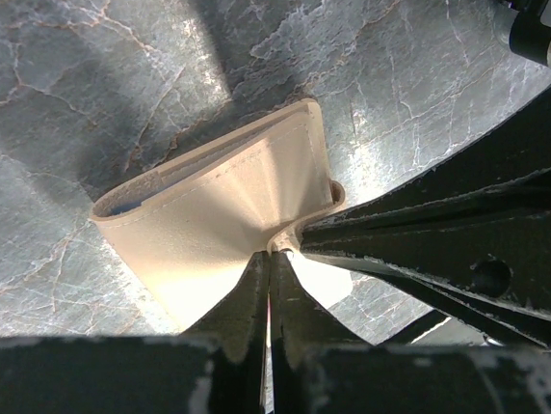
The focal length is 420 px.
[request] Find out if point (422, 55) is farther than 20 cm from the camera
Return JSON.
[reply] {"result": false}
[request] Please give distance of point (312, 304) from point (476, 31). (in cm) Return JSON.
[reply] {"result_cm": 13.0}
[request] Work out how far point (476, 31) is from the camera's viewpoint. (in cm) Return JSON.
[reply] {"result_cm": 16.0}
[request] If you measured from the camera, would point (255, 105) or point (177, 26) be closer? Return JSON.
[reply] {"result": "point (177, 26)"}
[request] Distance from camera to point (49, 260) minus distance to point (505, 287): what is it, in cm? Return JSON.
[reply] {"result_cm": 5.0}
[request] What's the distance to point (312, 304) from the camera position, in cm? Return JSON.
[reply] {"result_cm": 9.6}
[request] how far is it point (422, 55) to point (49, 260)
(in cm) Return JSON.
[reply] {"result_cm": 14.8}
